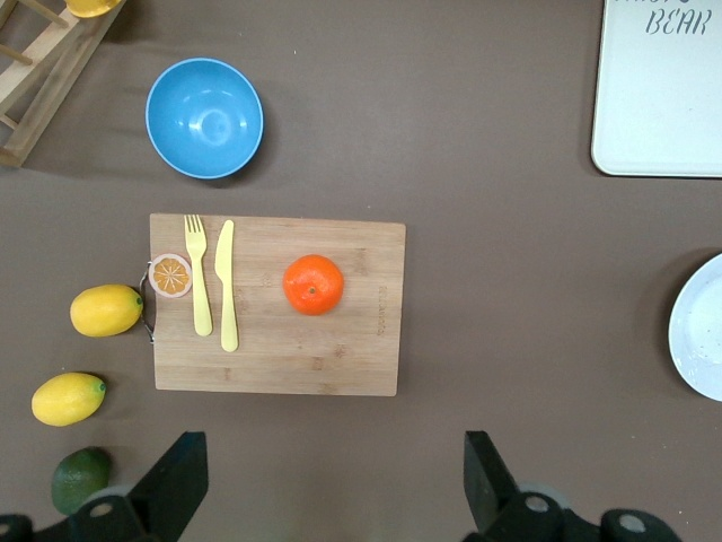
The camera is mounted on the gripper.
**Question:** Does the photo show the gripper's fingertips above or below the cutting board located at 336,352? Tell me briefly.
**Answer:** In the photo, the gripper's fingertips are below the cutting board located at 336,352.

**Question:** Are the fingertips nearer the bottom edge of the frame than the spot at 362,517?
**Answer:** Nope.

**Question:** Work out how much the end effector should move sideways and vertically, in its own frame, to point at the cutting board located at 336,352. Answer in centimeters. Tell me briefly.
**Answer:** Go 2.8 centimeters to the left and 8.0 centimeters down.

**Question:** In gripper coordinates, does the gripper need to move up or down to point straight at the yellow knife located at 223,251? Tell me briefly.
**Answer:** The gripper should go up.

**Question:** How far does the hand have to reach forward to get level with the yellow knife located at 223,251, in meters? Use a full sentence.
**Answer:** The along-axis distance from the fingertips to the yellow knife located at 223,251 works out to 0.406 meters.

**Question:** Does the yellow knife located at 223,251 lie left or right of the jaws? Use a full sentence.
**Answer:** In the photo, the yellow knife located at 223,251 is found to the left of the gripper.

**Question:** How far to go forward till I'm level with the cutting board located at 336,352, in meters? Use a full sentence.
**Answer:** Moving straight along its axis, the tool tip reaches the level of the cutting board located at 336,352 after 0.425 meters.

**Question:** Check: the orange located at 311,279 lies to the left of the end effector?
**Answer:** yep

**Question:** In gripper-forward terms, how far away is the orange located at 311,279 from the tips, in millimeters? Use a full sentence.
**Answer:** Projected onto the approach axis, the distance from the fingertips to the orange located at 311,279 comes to 361 millimeters.

